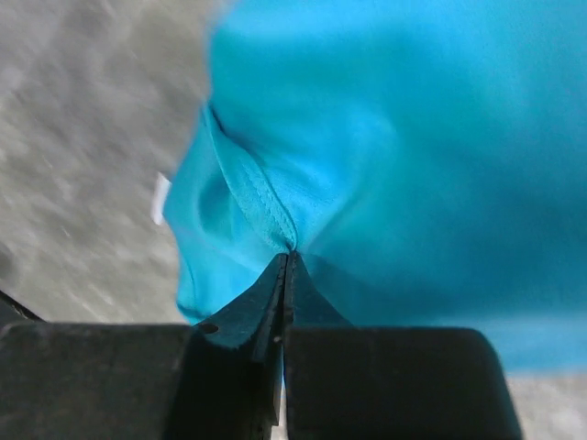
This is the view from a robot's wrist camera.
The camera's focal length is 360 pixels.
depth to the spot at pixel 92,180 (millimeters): 211
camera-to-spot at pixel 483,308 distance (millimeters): 170
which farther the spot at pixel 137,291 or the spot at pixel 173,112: spot at pixel 137,291
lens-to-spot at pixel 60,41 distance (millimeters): 188
